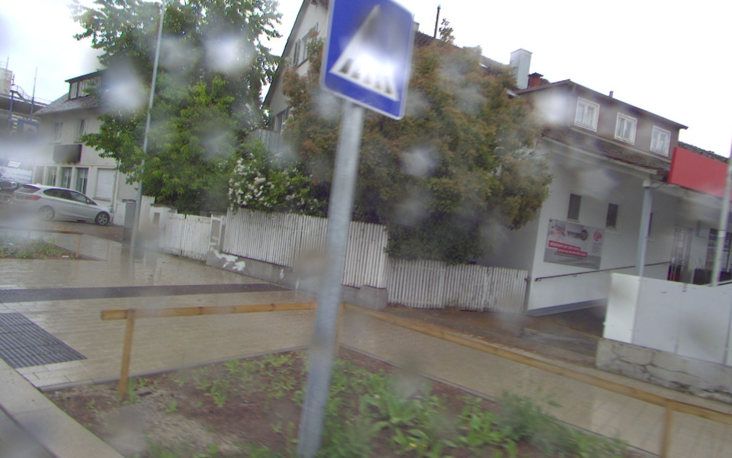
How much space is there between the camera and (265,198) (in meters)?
11.1

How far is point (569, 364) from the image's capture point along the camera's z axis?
6.78 m

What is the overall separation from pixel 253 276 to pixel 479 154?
6.20m

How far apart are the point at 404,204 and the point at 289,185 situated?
12.0 feet

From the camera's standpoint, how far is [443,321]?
8558 mm

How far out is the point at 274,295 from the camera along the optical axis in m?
10.1

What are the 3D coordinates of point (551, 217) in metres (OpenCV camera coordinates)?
(4.43, -0.25, 11.33)

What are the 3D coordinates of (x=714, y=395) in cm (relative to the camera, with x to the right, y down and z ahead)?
(433, 199, 576)

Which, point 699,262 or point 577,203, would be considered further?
point 699,262

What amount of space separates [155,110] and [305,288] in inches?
425

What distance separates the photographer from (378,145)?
8.18 metres

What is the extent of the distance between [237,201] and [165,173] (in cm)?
411

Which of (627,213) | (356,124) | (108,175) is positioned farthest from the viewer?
(108,175)

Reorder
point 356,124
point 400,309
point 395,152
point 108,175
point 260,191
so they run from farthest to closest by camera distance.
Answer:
point 108,175, point 260,191, point 400,309, point 395,152, point 356,124

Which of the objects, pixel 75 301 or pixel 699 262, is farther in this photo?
pixel 699 262

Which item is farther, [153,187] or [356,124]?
[153,187]

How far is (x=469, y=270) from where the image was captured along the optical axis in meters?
10.4

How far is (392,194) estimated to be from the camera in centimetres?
842

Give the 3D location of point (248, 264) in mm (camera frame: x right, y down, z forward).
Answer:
(-2920, 862, 11872)

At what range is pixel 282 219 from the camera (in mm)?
11357

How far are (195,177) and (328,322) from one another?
895 cm

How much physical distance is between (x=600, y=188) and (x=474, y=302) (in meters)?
4.61

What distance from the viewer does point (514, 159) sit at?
390 inches
